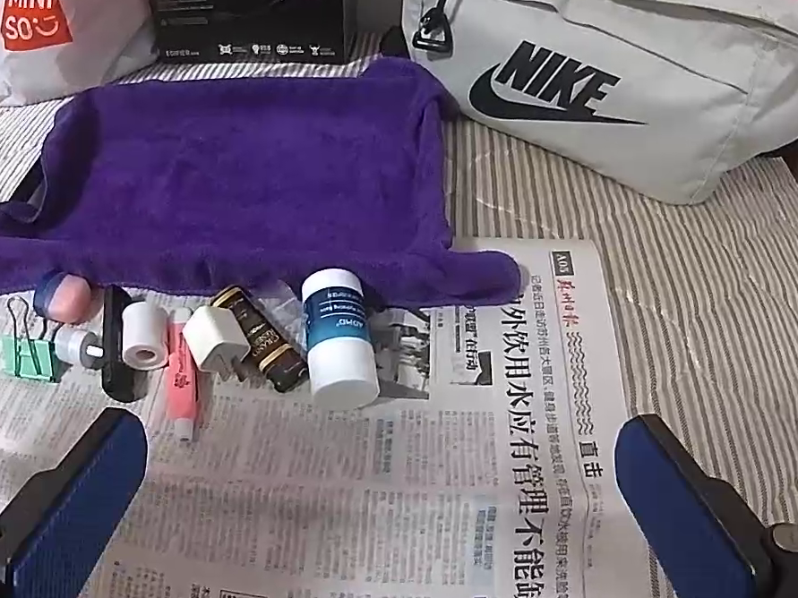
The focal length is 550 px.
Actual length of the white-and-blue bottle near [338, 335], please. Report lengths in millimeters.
82 mm
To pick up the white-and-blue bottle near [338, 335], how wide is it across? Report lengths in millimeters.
36 mm
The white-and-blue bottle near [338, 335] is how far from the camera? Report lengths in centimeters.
29.2 cm
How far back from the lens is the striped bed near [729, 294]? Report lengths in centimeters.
35.2 cm
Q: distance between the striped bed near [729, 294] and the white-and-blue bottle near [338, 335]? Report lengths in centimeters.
28.9 cm
